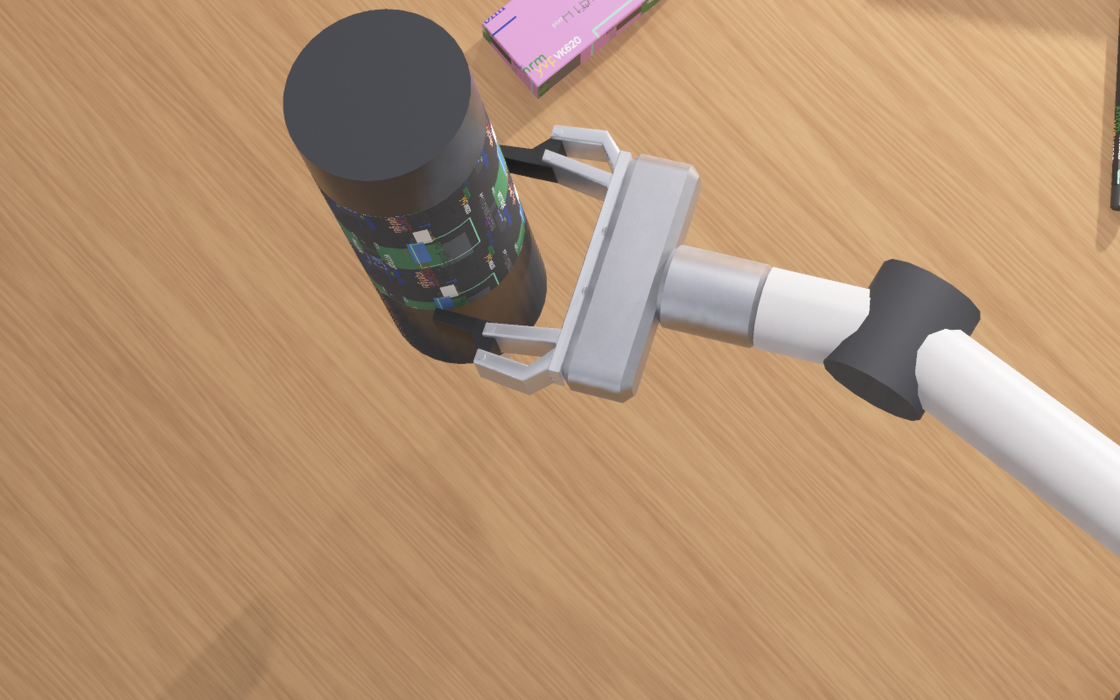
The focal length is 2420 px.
- the spot at (304, 136) vs the spot at (623, 12) nearer camera: spot at (304, 136)
- farther one between the spot at (544, 81) and the bottle at (415, 175): spot at (544, 81)
- camera range to the spot at (1117, 52) (m): 1.48
- the spot at (550, 17) depth estimate (m): 1.46
- the spot at (557, 53) camera distance (m): 1.46
